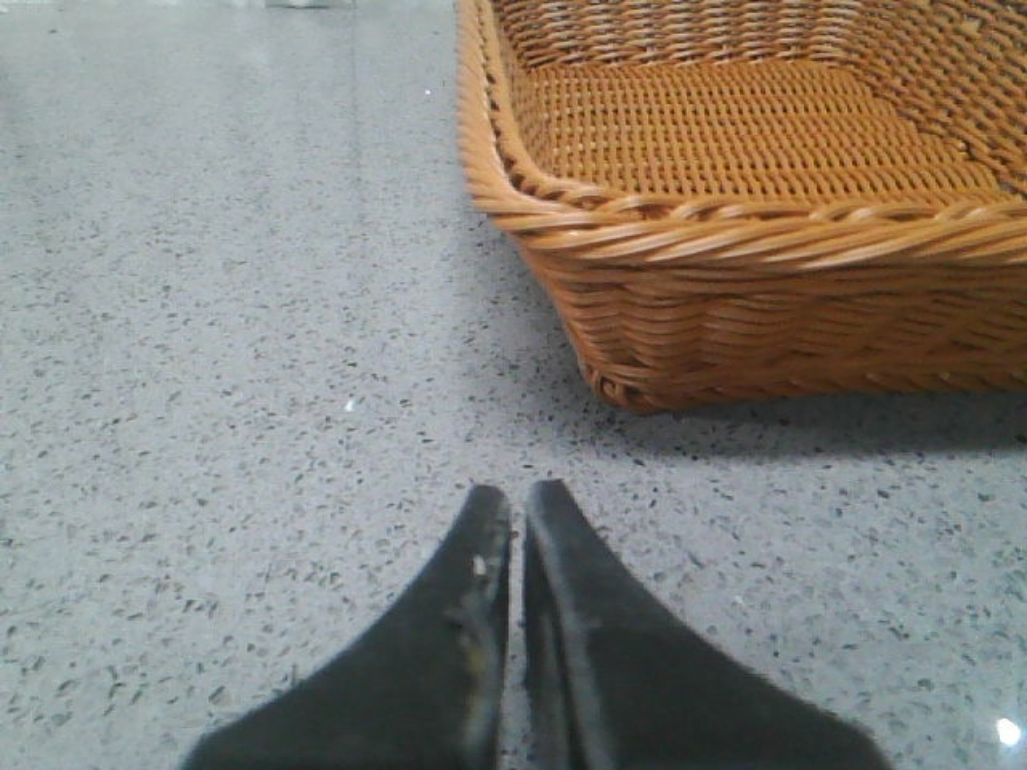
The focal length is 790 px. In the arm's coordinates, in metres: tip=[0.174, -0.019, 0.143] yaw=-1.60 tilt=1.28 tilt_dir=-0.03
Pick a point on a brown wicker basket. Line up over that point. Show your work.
Brown wicker basket: pixel (755, 243)
Spot straight below the gripper: (499, 719)
Gap right in the image ≈ 0.043 m
Gap up in the image ≈ 0.058 m
Image right, in the arm's axes = (cos(yaw), sin(yaw)) = (cos(-1.60), sin(-1.60)) = (-0.029, -1.000)
Image up, in the arm's axes = (-sin(yaw), cos(yaw)) = (1.000, -0.029)
Move = gap right × image right + gap up × image up = 0.043 × (-0.029, -1.000) + 0.058 × (1.000, -0.029) = (0.057, -0.045) m
New position = tip + move = (0.174, -0.019) + (0.057, -0.045) = (0.231, -0.064) m
Length of the move = √(0.057² + (-0.045)²) = 0.073 m
Already lined up (within 0.02 m)? 0.073 ≥ 0.02, so no
